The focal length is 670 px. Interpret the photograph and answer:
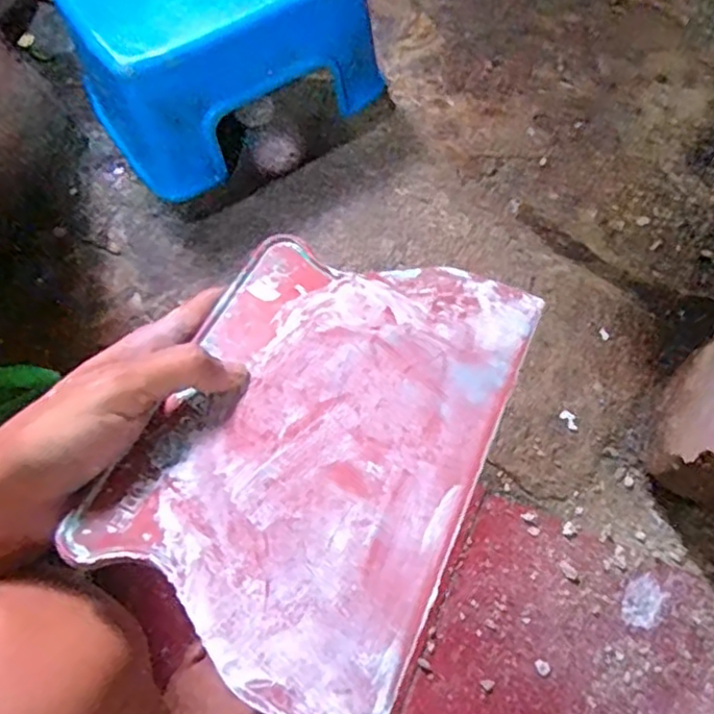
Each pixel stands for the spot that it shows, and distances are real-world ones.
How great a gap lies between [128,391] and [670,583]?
0.518 m

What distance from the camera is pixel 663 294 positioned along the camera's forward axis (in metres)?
0.665

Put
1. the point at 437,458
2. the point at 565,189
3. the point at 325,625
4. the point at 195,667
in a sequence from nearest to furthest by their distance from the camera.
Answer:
the point at 325,625
the point at 437,458
the point at 195,667
the point at 565,189

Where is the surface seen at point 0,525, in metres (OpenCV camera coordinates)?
(-0.136, 0.065, 0.265)

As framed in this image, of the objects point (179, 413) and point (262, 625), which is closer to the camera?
point (262, 625)

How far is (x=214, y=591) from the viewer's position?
0.250m

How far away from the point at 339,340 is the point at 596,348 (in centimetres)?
41.2

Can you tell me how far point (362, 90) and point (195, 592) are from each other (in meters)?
0.616

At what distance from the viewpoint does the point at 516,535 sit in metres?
0.603

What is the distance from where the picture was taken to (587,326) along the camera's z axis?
0.651 metres

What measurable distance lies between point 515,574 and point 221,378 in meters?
0.410

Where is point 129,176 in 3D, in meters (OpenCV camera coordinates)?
(-0.240, -0.191, 0.726)

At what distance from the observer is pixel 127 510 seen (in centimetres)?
26.9

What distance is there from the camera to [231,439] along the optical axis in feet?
0.937

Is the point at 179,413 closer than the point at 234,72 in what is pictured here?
Yes

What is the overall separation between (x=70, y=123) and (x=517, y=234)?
47.6 cm

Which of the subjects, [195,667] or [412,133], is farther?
[412,133]

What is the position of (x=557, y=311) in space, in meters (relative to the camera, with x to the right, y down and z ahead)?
(0.202, -0.046, 0.658)

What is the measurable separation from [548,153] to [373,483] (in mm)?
573

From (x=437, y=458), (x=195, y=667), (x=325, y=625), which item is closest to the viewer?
(x=325, y=625)

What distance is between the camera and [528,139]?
2.407 ft

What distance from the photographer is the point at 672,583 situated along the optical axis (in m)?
0.576

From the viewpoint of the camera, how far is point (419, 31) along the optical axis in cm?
77.9
